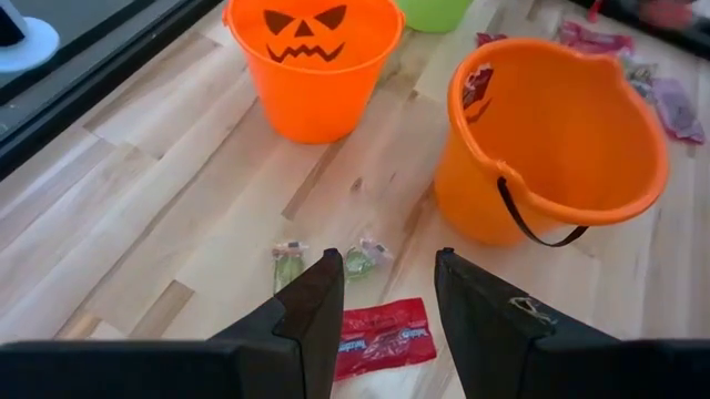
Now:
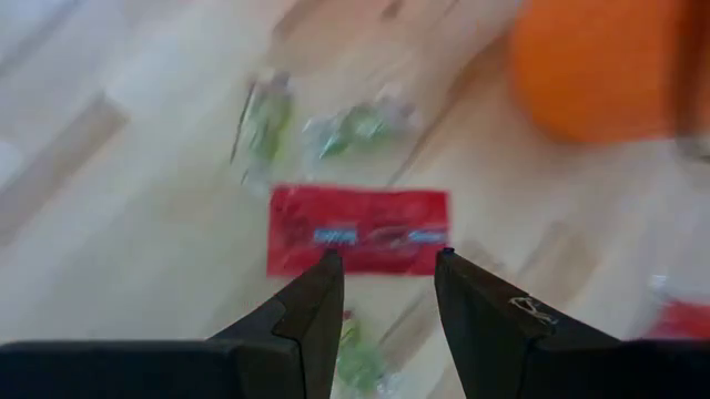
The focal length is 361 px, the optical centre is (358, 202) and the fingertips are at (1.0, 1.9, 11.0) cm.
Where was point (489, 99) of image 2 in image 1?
[432, 229]
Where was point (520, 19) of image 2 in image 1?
[440, 165]
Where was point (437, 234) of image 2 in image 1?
[420, 329]
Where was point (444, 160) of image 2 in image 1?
[411, 278]
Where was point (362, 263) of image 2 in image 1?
[373, 362]
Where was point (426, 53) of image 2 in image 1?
[383, 209]
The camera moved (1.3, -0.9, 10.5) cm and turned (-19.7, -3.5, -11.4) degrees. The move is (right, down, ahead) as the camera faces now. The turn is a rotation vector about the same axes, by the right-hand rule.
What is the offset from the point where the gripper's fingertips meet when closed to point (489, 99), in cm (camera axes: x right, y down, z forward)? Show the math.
Same point in image 1: (432, 229)
Lens distortion: small
With the camera's turn undone = (432, 229) rotated by (19.7, 3.5, 11.4) degrees = (463, 120)
Disparity in x = 463 - 489 = -26 px
Pixels from centre = 463 - 358 = 105 px
Depth = (focal length * move right - pixels from centre * move ahead) / disparity = (361 * 1.3 - 105 * 10.5) / (-26) = (469.3 - 1102.5) / (-26) = -633.2 / (-26) = 24.4 cm
Right of the camera = (x - centre x) * depth / focal length = (489 - 358) * 24.4 / 361 = 8.9 cm
Down from the camera = (y - centre y) * depth / focal length = (99 - 202) * 24.4 / 361 = -7.0 cm
Offset = (right, down, depth) - fingertips = (8.9, -7.0, 24.4) - (1.0, 1.9, 11.0) = (7.9, -8.9, 13.4) cm
Between the fingers? no
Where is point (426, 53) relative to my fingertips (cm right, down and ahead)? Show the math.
Same point in image 1: (383, 209)
Lens distortion: small
With the camera's turn undone = (383, 209) rotated by (19.7, 3.5, 11.4) degrees = (418, 89)
Disparity in y = 89 - 53 = 36 px
Pixels from centre = 89 - 202 = -113 px
Depth = (focal length * move down - pixels from centre * move ahead) / disparity = (361 * (-0.9) - (-113) * 10.5) / 36 = (-324.9 - (-1186.5)) / 36 = 861.6 / 36 = 23.9 cm
Right of the camera = (x - centre x) * depth / focal length = (426 - 358) * 23.9 / 361 = 4.5 cm
Down from the camera = (y - centre y) * depth / focal length = (53 - 202) * 23.9 / 361 = -9.9 cm
Offset = (right, down, depth) - fingertips = (4.5, -9.9, 23.9) - (1.0, 1.9, 11.0) = (3.5, -11.8, 12.9) cm
Between the fingers? no
